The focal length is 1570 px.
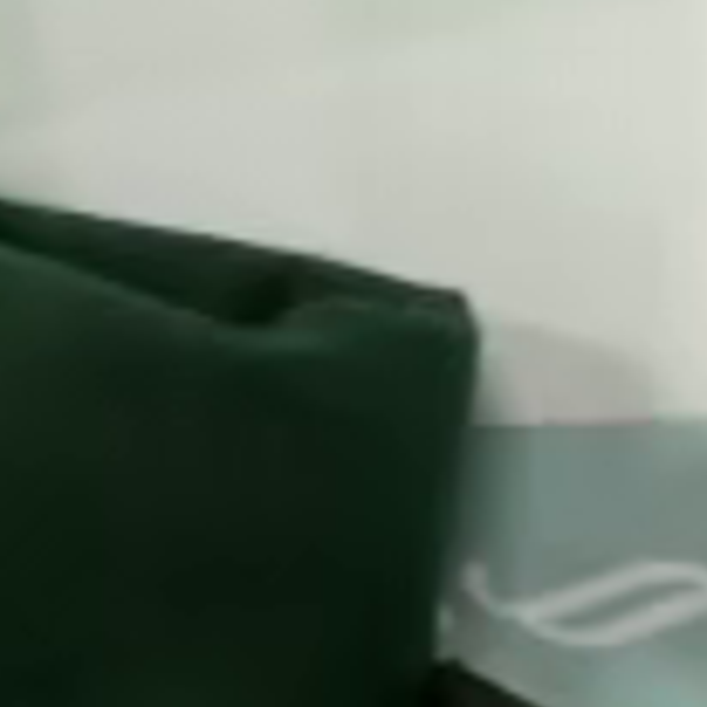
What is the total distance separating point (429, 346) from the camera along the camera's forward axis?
0.558 feet

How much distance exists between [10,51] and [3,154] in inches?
0.52

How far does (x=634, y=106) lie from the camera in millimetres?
155

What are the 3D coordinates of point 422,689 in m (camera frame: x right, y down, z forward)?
(0.008, 0.038, 0.179)

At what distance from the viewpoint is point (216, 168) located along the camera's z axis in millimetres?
182

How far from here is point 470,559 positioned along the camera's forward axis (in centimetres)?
17.7

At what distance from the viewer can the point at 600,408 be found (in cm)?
16.5

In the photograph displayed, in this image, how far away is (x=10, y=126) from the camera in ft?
0.64

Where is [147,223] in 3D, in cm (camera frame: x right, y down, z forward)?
(-2.4, -1.6, 18.7)

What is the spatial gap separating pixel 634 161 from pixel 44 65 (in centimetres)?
7.5

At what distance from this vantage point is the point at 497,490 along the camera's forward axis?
173 mm

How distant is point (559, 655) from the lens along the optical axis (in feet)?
0.57

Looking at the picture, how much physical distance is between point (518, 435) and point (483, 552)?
0.01 meters

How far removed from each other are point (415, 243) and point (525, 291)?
0.044 feet

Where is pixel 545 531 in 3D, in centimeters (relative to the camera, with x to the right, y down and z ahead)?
(2.0, 1.9, 17.2)

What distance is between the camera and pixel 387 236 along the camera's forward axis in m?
0.17

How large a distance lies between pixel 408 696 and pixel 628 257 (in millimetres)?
55
